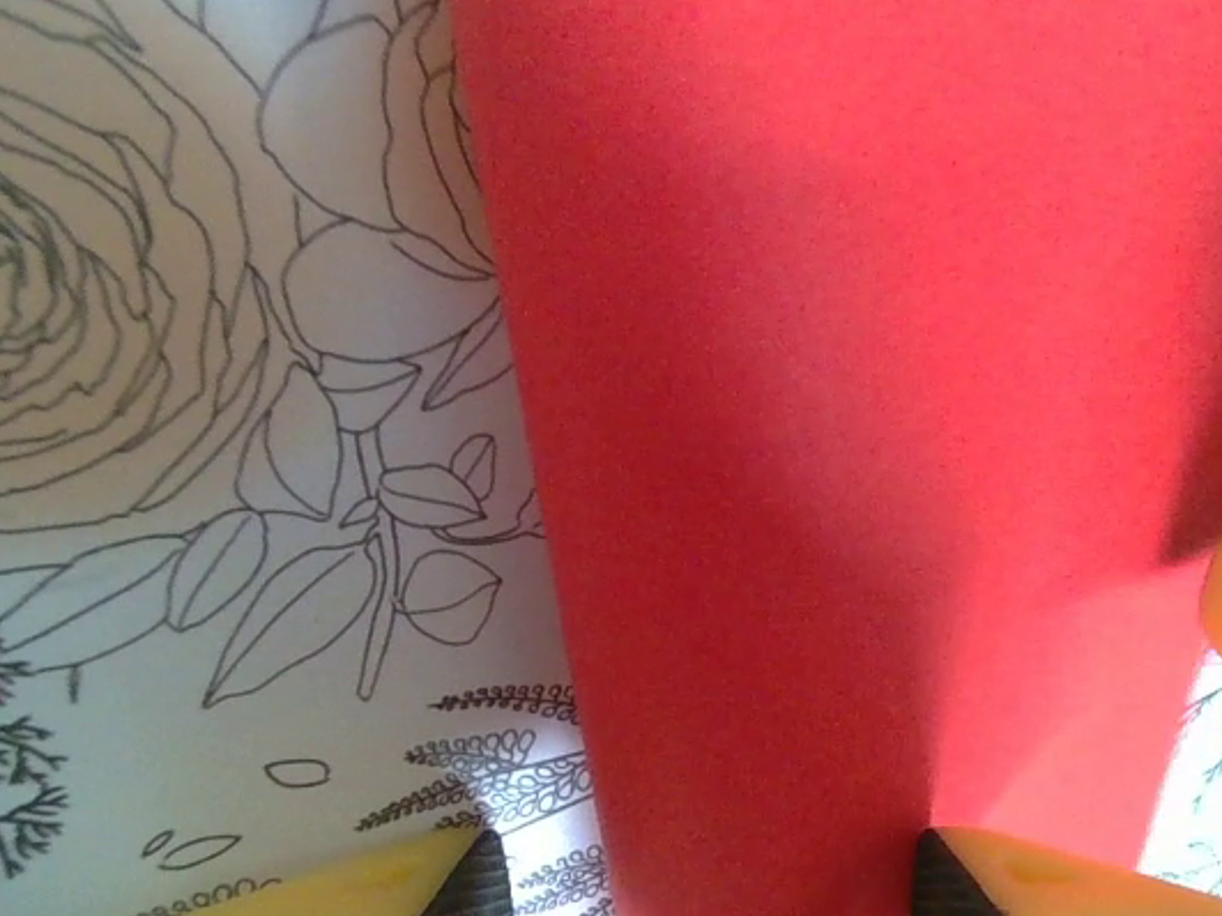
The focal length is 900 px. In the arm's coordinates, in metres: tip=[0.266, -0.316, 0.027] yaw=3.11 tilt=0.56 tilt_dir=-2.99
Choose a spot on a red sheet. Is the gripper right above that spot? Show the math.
Red sheet: at (907, 291)
Going straight down, the gripper lands at: (693, 848)
Gap right in the image ≈ 0.019 m
Gap up in the image ≈ 0.058 m
Image right, in the arm's axes = (cos(yaw), sin(yaw)) = (cos(3.11), sin(3.11)) = (-1.000, 0.032)
Image up, in the arm's axes = (-sin(yaw), cos(yaw)) = (-0.032, -1.000)
Move = gap right · image right + gap up · image up = 0.019 · (-1.000, 0.032) + 0.058 · (-0.032, -1.000) = (-0.021, -0.057) m
Goal = tip + move = (0.266, -0.316) + (-0.021, -0.057) = (0.245, -0.373) m
Distance to move = √((-0.021)² + (-0.057)²) = 0.061 m
Lined up (within 0.02 m)? 0.061 ≥ 0.02, so no
